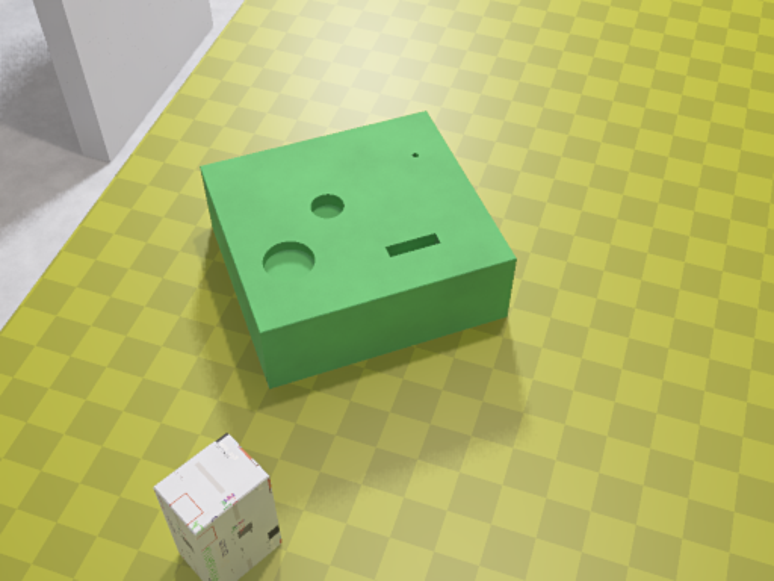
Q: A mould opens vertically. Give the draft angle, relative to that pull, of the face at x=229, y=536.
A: 0 deg
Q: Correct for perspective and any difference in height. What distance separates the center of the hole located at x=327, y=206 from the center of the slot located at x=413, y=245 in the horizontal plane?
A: 6.9 cm
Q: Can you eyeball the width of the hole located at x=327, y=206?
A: 2.4 cm
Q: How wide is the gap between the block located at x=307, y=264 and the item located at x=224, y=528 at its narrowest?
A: 8.4 cm
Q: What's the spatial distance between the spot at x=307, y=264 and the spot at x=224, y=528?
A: 20.0 cm
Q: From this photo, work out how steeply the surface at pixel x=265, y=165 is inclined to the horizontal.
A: 0 deg
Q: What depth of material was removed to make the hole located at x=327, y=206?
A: 1.1 cm
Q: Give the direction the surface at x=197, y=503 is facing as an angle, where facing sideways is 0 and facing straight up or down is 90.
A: 90 deg
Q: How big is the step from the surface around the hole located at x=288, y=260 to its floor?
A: 0.8 cm
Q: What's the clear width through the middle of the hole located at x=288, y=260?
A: 3.5 cm
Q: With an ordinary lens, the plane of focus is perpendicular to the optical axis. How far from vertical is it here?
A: 51 deg
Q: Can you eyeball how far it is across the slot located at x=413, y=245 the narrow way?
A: 1.0 cm
